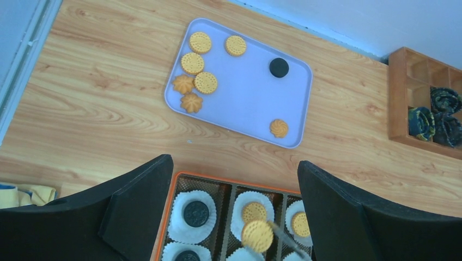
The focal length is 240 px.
| the golden cookie at <257, 235> physical width | 4.3 centimetres |
| estimated width of the lilac tray | 31.1 centimetres |
| the golden cookie at <257, 235> camera distance | 31.4 centimetres |
